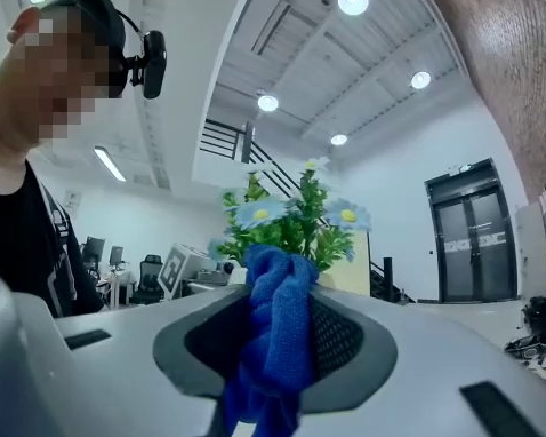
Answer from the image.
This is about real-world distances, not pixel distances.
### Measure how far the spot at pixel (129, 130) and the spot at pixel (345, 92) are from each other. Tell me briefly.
Estimated: 5.38 metres.

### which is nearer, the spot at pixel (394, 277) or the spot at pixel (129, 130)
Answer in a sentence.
The spot at pixel (129, 130) is closer to the camera.

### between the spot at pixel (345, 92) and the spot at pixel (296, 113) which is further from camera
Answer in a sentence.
The spot at pixel (296, 113) is the more distant one.

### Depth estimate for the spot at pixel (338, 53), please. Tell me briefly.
Somewhere near 3.01 metres.

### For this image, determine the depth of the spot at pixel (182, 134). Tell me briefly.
Roughly 1.63 metres.

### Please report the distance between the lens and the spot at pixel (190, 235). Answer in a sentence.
I'd say 3.89 metres.

